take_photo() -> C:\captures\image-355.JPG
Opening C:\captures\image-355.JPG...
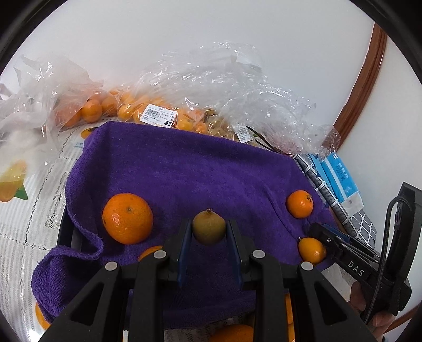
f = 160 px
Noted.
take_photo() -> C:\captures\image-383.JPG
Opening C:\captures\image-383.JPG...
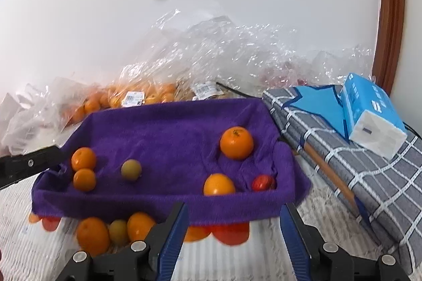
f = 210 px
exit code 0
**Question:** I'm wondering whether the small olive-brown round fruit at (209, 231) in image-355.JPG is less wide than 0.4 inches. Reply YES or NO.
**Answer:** NO

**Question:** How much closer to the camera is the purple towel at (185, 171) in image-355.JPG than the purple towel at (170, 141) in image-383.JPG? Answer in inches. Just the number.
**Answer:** 4.0

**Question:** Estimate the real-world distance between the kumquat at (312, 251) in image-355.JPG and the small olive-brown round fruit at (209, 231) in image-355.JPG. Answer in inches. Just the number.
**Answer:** 5.6

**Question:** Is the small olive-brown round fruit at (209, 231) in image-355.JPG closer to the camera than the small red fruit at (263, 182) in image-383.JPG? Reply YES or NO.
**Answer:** YES

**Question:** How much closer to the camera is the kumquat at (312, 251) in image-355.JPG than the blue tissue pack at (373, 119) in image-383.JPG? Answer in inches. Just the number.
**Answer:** 2.9

